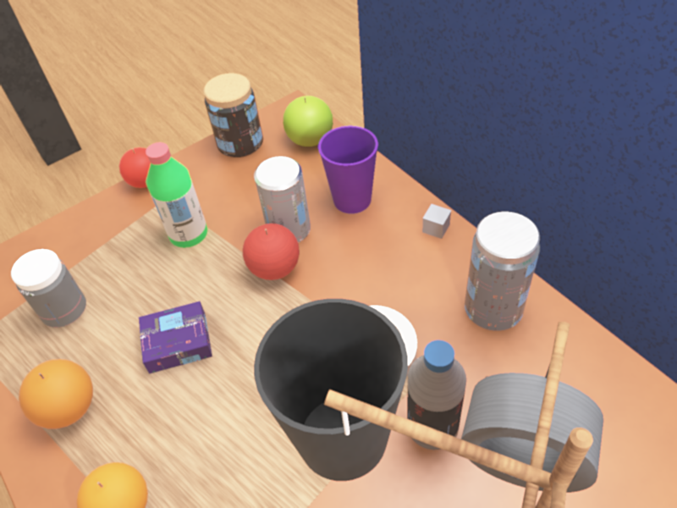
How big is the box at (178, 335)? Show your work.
True span ≈ 8.5 cm
Endpoints: (141, 346), (207, 328)
Apparent span = √((207 − 141)² + (346 − 328)²) = 68 px
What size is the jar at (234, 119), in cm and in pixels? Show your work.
True span ≈ 13.3 cm
Endpoints: (223, 75), (244, 156)
Apparent span = √((244 − 223)² + (156 − 75)²) = 84 px
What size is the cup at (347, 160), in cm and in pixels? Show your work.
True span ≈ 12.8 cm
Endpoints: (347, 126), (347, 212)
Apparent span = 212 − 126 = 86 px
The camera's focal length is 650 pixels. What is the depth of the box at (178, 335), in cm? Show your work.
Distance = focal length × true span ÷ apparent span = 650 × 8.5 ÷ 68 = 81.2 cm
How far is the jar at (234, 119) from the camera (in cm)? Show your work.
Distance = focal length × true span ÷ apparent span = 650 × 13.3 ÷ 84 = 102.9 cm
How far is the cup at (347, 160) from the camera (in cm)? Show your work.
Distance = focal length × true span ÷ apparent span = 650 × 12.8 ÷ 86 = 96.7 cm
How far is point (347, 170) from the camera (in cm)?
91.0
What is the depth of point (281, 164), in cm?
89.6
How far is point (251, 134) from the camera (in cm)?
106.5
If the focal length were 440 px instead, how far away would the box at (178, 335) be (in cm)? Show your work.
Distance = focal length × true span ÷ apparent span = 440 × 8.5 ÷ 68 = 55.0 cm
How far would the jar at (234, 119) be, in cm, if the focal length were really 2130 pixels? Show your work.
Distance = focal length × true span ÷ apparent span = 2130 × 13.3 ÷ 84 = 337.2 cm
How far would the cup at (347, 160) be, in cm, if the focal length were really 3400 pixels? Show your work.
Distance = focal length × true span ÷ apparent span = 3400 × 12.8 ÷ 86 = 506.0 cm
